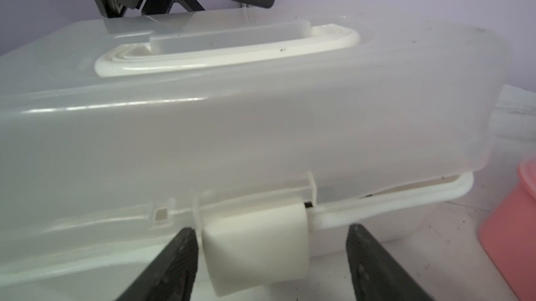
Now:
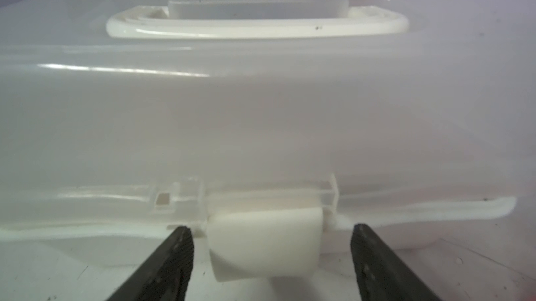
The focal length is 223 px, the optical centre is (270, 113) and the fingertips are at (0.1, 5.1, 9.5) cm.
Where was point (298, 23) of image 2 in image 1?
[266, 47]
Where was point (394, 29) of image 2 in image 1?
[348, 44]
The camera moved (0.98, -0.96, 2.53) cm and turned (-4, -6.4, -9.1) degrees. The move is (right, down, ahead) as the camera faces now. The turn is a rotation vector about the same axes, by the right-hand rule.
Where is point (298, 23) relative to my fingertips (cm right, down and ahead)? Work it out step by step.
Same point in image 1: (266, 47)
Lens distortion: small
Corrected for the turn = (266, 47) rotated by (4, 6.4, 9.1) degrees = (303, 31)
Parallax in y = 31 - 23 = 8 px, too small to triangulate
Depth by eye: about 8.8 cm
Right of the camera: about 1.1 cm
Down from the camera: about -3.3 cm
From the fingertips = (right, down, depth) - fingertips = (1.1, -3.3, 8.8) - (0.1, 5.1, 9.5) = (1.0, -8.4, -0.7) cm
Between the fingers? no
